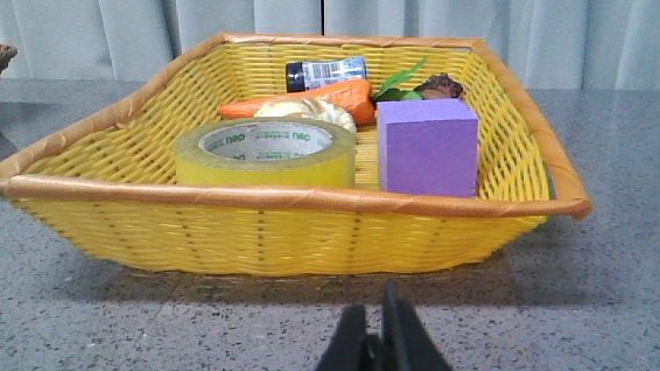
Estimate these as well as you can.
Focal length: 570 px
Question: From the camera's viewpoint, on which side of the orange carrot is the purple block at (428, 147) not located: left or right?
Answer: left

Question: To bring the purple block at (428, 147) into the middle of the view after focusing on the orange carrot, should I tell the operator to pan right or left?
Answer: right

